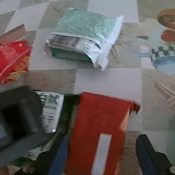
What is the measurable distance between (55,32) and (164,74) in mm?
120

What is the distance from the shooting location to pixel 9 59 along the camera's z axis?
0.15m

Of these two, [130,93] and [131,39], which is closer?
[130,93]

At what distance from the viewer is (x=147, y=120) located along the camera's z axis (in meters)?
0.14

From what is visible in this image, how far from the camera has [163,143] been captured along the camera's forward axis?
129 millimetres

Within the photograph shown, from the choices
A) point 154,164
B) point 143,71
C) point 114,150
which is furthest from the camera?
point 143,71

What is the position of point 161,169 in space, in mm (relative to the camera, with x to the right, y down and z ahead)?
(36, 41, 70)

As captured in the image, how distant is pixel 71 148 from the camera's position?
11.9 cm

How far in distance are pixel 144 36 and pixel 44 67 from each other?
0.390 ft

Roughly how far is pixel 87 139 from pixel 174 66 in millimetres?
112

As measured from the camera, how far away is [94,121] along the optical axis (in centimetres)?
12.4

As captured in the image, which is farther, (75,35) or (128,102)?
(75,35)

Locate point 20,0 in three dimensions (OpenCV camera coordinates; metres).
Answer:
(-0.127, -0.163, 0.264)

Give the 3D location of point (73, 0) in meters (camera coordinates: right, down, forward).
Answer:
(-0.023, -0.129, 0.224)

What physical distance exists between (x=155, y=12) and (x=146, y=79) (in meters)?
0.10

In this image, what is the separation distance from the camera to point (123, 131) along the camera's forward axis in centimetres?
11.9

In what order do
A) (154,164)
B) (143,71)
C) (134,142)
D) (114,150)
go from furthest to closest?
1. (143,71)
2. (134,142)
3. (114,150)
4. (154,164)

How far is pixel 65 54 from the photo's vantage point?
170 mm

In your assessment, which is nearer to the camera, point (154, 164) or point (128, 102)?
point (154, 164)

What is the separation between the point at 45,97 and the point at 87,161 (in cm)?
6.6

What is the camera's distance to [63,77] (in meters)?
0.18

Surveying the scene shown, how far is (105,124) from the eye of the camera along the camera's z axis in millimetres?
122

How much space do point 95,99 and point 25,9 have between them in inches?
8.39
